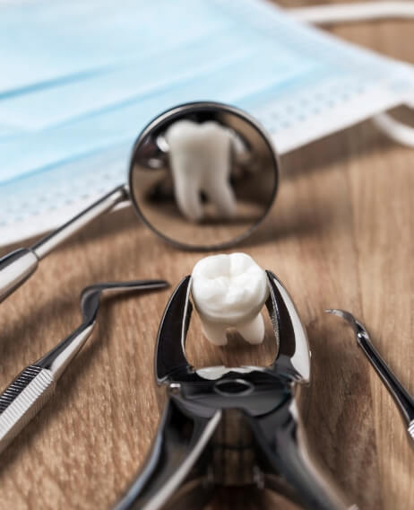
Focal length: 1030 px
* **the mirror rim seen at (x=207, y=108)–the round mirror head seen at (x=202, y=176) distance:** 1.2 centimetres
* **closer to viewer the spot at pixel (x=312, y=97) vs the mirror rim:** the mirror rim
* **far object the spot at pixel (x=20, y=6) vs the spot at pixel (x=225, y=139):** the spot at pixel (x=20, y=6)
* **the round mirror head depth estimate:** 16.7 centimetres
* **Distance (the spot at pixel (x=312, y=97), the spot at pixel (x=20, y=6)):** 6.8 centimetres
